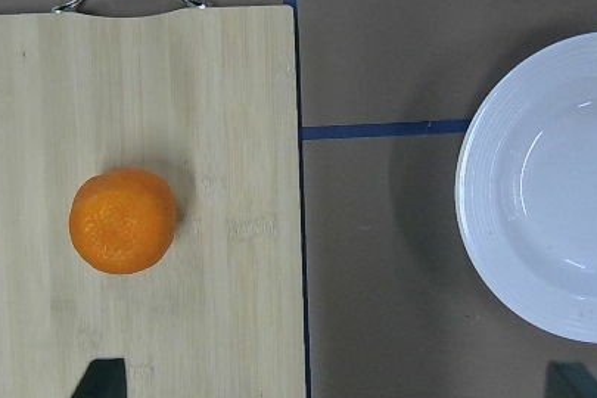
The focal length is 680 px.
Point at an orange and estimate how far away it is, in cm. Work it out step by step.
Position in the image: (123, 217)
Endpoints: (70, 221), (176, 221)
Apparent size = 176 - 70 = 106 px
Physical size ≈ 7.0 cm
Depth = focal length · physical size / apparent size = 680 · 7.0 / 106 = 44.9 cm
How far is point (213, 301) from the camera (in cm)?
52.4
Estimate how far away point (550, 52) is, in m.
0.48
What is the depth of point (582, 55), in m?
0.48
